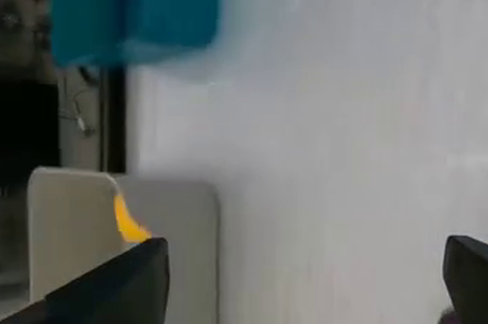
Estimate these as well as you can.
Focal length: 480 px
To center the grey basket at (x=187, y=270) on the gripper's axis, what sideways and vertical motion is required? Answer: It's 60 mm left and 108 mm down in the gripper's frame.
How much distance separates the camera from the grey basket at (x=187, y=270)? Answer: Roughly 319 mm from the viewpoint.
